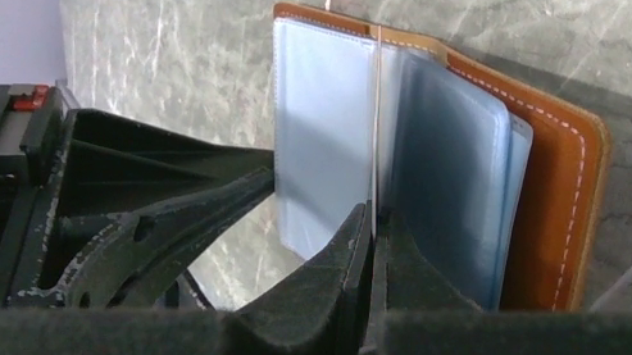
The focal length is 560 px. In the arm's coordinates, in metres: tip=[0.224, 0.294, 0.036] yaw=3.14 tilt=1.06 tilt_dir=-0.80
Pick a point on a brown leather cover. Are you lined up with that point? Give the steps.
Brown leather cover: at (568, 155)
Spot straight below the gripper: (449, 199)
Gap right in the picture ≈ 0.051 m
Gap up in the picture ≈ 0.024 m
Picture right, in the arm's axes = (cos(yaw), sin(yaw)) = (cos(3.14), sin(3.14)) = (-1.000, 0.002)
Picture up, in the arm's axes = (-sin(yaw), cos(yaw)) = (-0.002, -1.000)
Move = gap right × picture right + gap up × picture up = 0.051 × (-1.000, 0.002) + 0.024 × (-0.002, -1.000) = (-0.051, -0.024) m
New position = tip + move = (0.224, 0.294) + (-0.051, -0.024) = (0.173, 0.270) m
Distance to move = √((-0.051)² + (-0.024)²) = 0.056 m
Lined up (within 0.02 m)? 0.056 ≥ 0.02, so no
